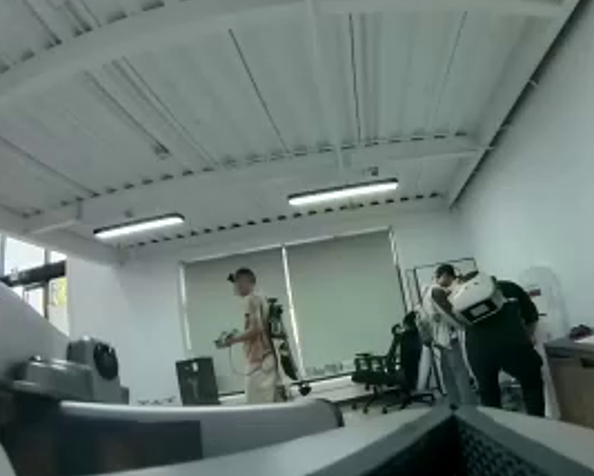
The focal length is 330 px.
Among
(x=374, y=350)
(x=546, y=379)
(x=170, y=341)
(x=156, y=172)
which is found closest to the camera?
(x=546, y=379)

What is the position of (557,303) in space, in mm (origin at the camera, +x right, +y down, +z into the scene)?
(2092, 563, 2168)

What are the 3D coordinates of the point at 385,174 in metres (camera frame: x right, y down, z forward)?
(1.095, -0.830, 4.245)

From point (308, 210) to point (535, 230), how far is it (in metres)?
3.240

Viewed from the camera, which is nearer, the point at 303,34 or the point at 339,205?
the point at 303,34

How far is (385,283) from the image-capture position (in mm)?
4858

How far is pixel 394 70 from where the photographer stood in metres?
2.405

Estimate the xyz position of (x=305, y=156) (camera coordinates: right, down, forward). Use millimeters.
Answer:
(68, -853, 3669)

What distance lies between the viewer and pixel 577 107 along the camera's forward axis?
62.60 inches

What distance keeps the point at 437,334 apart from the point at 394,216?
2268 millimetres

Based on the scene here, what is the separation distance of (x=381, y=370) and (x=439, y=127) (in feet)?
10.342

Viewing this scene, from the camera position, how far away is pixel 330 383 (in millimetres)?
4807

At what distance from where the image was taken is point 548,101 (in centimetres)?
191.6

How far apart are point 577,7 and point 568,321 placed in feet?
7.930

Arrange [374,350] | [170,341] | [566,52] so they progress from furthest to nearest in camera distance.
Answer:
[170,341], [374,350], [566,52]

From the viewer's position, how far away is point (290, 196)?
3.856m

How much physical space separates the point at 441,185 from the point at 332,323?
102.51 inches

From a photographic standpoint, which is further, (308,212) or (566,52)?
(308,212)

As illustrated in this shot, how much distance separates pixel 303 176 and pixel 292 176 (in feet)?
0.392

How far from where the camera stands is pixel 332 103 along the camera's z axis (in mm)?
2820

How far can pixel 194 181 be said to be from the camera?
3943 mm

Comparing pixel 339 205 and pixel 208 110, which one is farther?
pixel 339 205

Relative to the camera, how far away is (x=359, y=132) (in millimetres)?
3296
